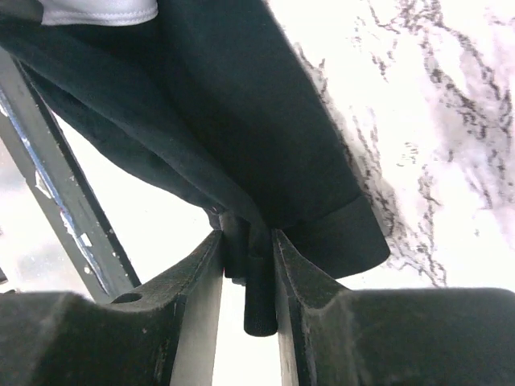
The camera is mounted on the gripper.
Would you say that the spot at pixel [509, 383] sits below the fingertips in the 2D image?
Yes.
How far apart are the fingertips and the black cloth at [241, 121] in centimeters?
5.5 cm, roughly.
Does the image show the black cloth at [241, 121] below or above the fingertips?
The black cloth at [241, 121] appears above the fingertips in the image.
